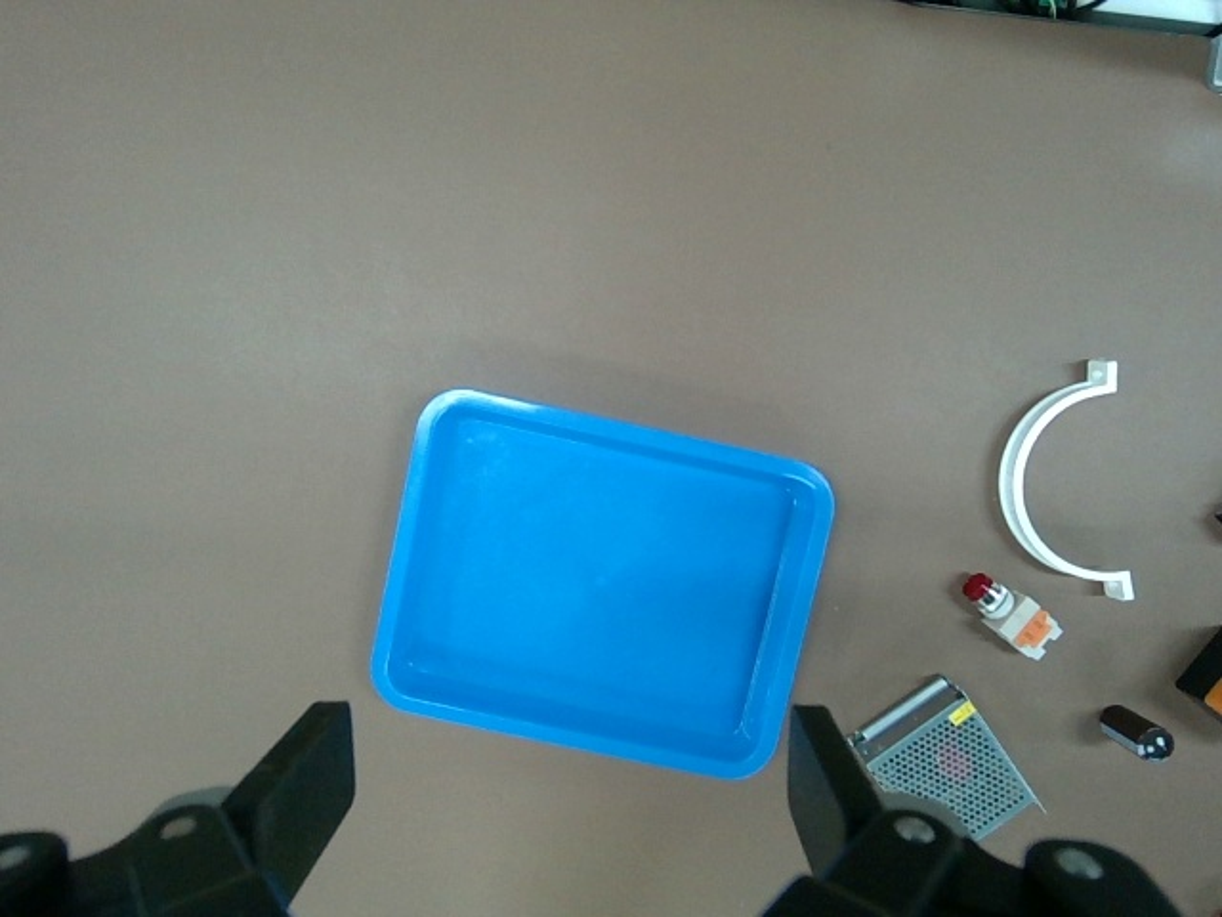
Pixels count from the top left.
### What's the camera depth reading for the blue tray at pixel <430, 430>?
577mm.

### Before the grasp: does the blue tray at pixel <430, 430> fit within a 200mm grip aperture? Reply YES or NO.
NO.

